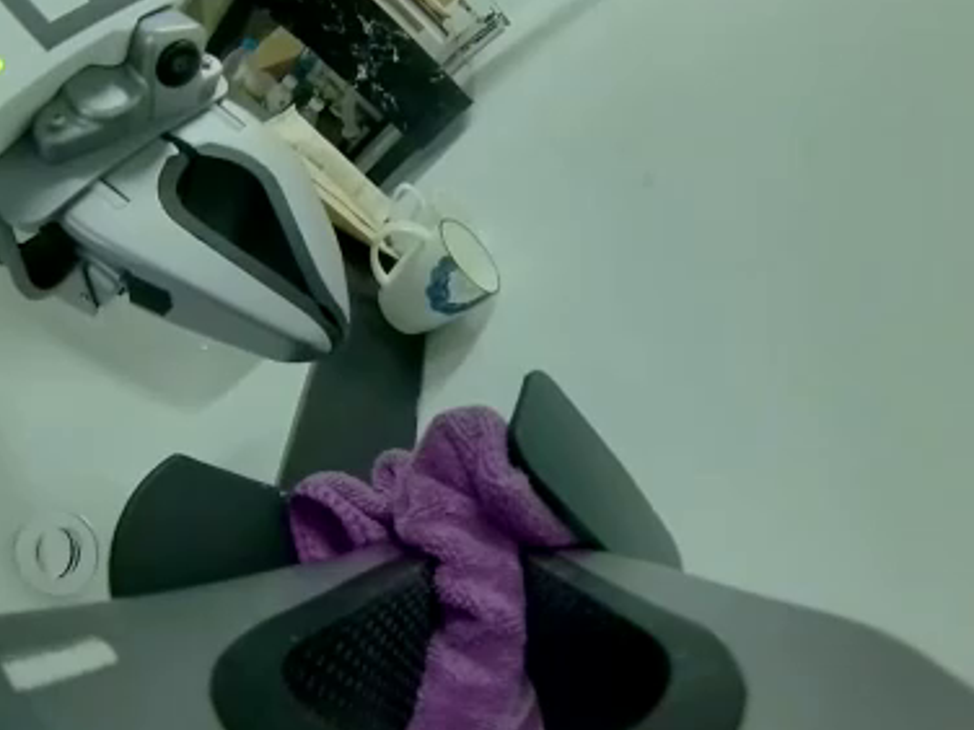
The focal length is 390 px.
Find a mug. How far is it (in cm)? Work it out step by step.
Pixel: (444, 273)
Edges: (402, 223), (456, 318)
Size in pixels = √((456 - 402)² + (318 - 223)²) = 109 px
True size ≈ 9.0 cm
Distance = focal length × true size / size in pixels = 390 × 9.0 / 109 = 32.2 cm
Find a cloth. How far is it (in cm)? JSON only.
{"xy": [454, 498], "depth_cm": 10.2}
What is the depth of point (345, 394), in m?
0.27
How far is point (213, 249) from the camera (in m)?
0.11
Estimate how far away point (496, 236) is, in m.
0.40
